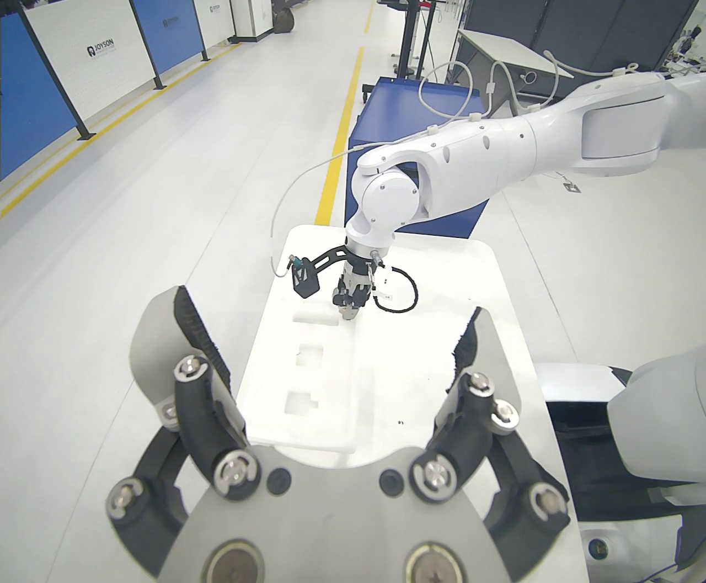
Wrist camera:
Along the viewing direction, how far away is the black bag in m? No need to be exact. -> About 5.20 m.
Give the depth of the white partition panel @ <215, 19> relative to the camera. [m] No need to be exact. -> About 4.04 m.
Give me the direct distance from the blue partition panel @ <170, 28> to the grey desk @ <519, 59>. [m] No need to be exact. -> About 4.23 m.
